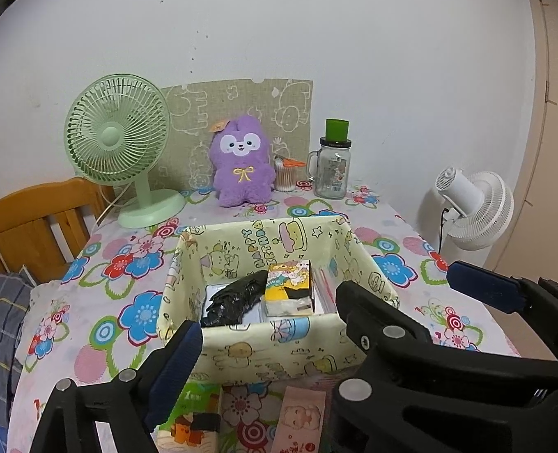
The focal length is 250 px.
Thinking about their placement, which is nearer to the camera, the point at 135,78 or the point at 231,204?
the point at 135,78

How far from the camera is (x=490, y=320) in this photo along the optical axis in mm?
259

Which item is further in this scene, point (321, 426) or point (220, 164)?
point (220, 164)

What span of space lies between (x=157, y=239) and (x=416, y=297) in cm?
45.9

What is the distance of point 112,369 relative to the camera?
214 mm

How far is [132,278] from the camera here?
35.2cm

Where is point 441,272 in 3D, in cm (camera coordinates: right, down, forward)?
(27.5, 7.2, 36.0)

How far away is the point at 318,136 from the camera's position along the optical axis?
658 millimetres

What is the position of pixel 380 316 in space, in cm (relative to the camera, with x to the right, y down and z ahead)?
(3.7, 3.2, 8.2)

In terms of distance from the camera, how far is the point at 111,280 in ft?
1.139

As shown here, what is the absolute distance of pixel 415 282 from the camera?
1.121 feet

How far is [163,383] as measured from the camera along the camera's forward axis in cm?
6.9

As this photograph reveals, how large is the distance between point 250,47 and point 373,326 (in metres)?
0.654

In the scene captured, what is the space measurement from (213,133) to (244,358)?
56.8 centimetres

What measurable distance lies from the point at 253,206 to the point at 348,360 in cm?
40.8

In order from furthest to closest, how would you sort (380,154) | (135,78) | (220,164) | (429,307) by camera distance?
(380,154)
(220,164)
(135,78)
(429,307)

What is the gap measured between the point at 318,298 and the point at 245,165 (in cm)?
35.6

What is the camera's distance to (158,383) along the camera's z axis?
0.066 meters

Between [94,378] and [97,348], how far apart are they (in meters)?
0.047

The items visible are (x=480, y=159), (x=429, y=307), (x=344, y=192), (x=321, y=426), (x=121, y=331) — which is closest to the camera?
(x=321, y=426)

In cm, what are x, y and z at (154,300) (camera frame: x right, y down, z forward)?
(-17.6, 9.9, 31.2)

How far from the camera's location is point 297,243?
1.019 feet
